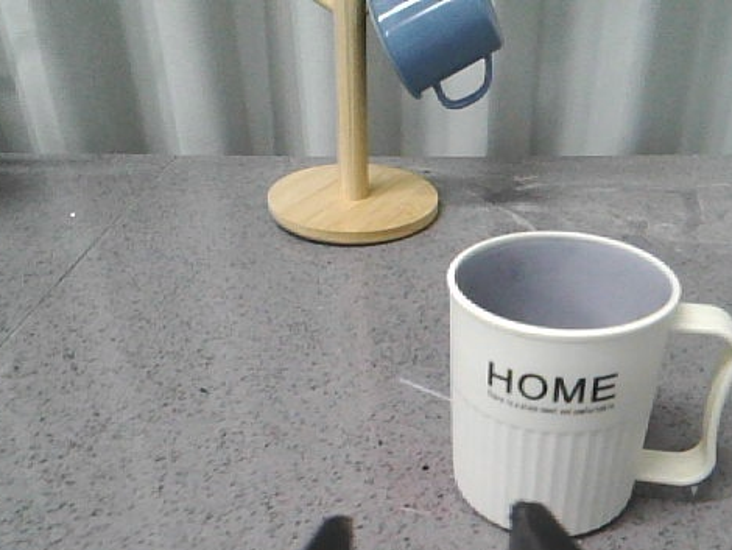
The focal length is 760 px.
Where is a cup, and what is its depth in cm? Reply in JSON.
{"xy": [561, 318], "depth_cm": 32.7}
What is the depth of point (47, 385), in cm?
39.0
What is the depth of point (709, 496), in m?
0.32
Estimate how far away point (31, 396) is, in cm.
38.2
